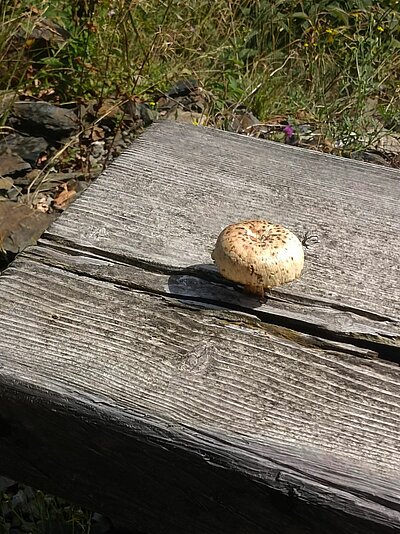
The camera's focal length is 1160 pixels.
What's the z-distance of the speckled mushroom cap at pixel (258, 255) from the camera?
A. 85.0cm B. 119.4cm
A

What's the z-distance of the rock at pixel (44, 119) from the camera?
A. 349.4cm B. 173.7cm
B

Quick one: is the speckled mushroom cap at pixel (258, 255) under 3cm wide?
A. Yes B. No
B

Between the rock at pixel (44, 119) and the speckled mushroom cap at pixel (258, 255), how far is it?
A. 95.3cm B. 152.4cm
A

